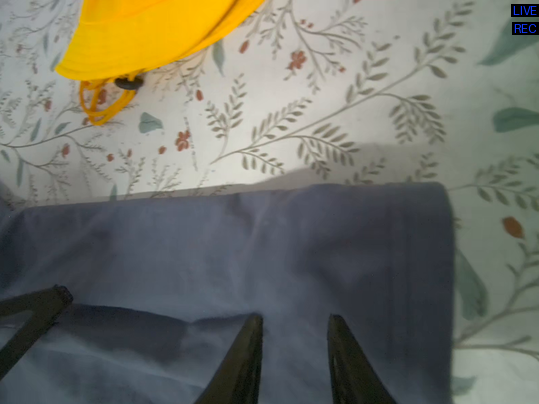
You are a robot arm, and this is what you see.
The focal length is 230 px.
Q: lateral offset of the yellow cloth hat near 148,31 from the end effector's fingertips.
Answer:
Left: 0.124 m
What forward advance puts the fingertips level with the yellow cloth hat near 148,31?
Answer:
0.165 m
